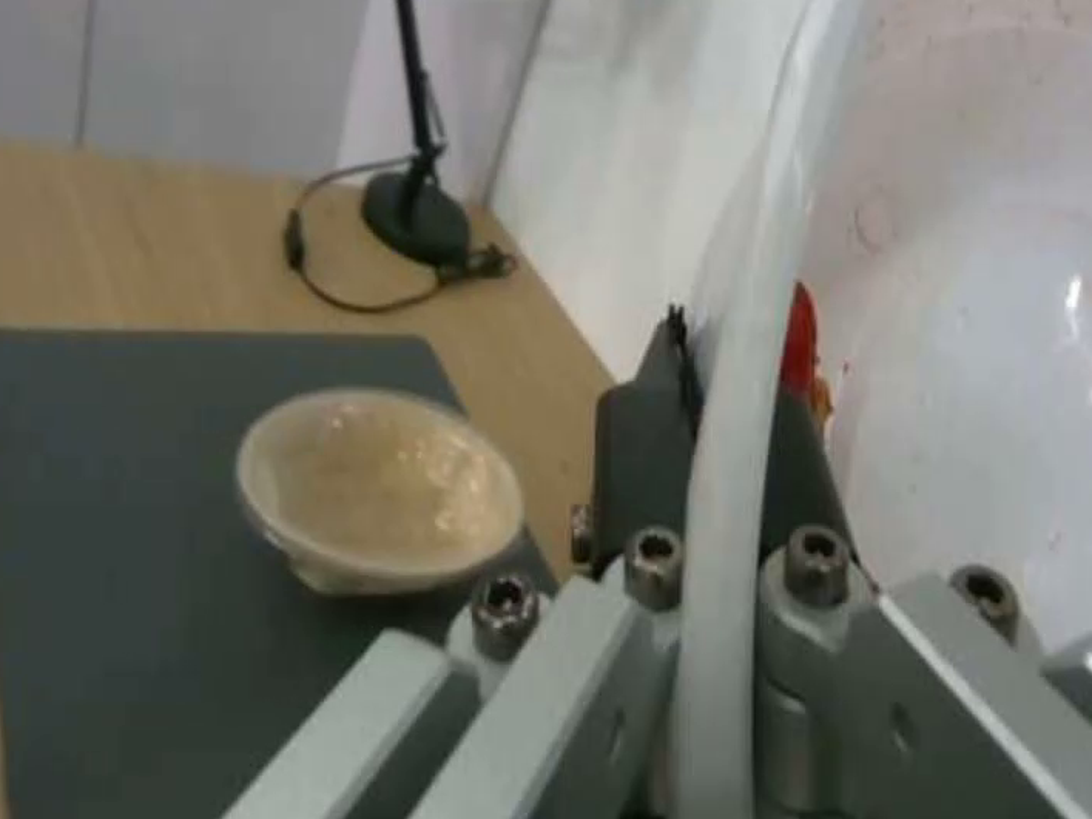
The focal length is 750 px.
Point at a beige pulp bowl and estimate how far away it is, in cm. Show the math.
Pixel: (381, 494)
Endpoints: (239, 491), (520, 491)
Apparent size = 520 - 239 = 281 px
True size ≈ 21.3 cm
Distance from the camera = focal length · true size / apparent size = 750 · 21.3 / 281 = 56.9 cm
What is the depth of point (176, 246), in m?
0.76
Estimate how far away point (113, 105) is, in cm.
114.3
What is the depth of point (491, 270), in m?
1.00
